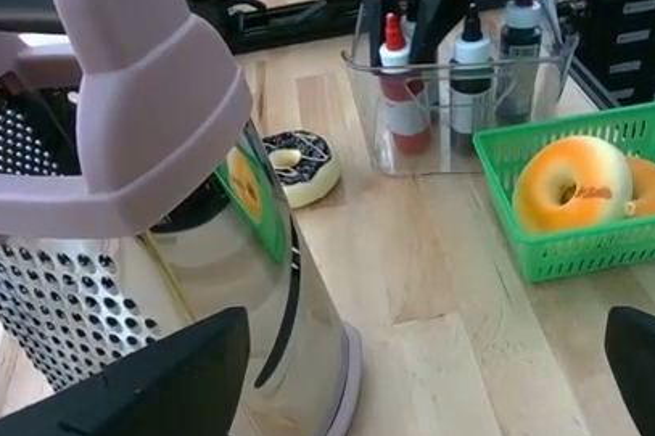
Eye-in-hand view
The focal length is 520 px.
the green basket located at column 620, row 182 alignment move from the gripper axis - Right 13.4 centimetres; down 2.3 centimetres.
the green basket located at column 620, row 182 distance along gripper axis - 21.2 centimetres.
